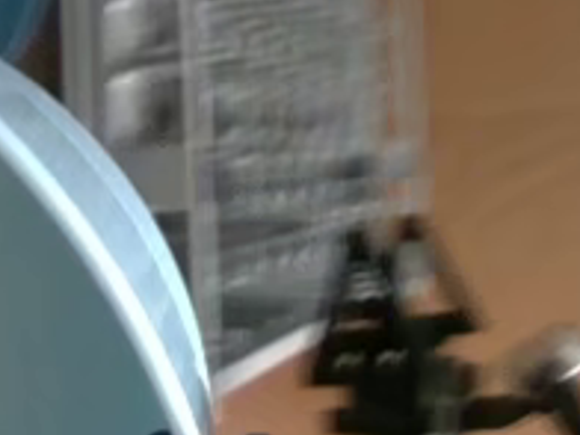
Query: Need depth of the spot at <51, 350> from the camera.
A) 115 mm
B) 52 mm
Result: A)
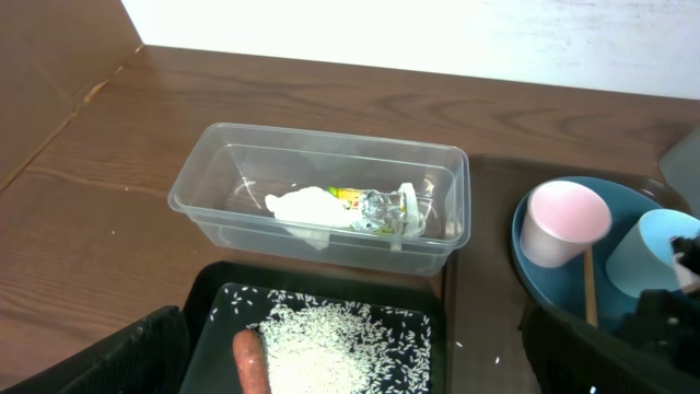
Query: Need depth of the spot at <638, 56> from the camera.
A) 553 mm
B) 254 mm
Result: A)
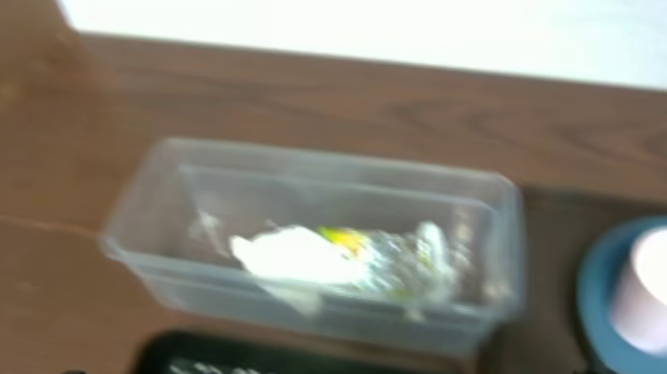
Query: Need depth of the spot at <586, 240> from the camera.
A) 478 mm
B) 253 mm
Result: A)
